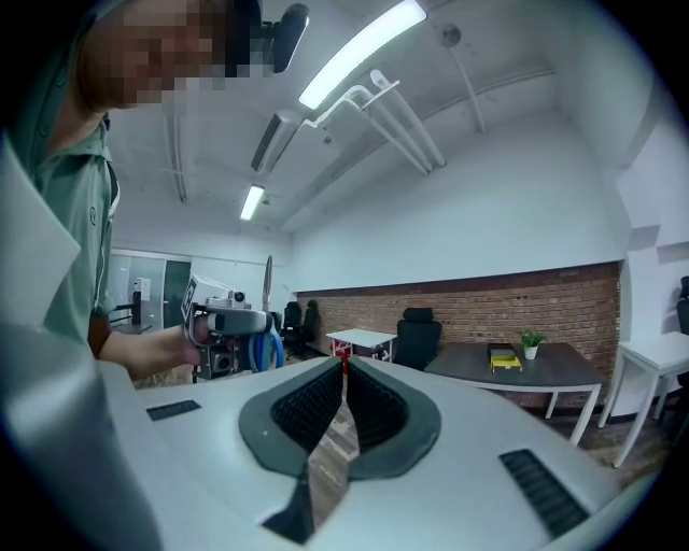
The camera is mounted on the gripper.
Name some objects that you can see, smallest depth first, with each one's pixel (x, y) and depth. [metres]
black office chair: [418, 338], 1.571 m
white table: [345, 340], 1.826 m
ceiling light: [255, 194], 2.133 m
black office chair: [291, 331], 3.438 m

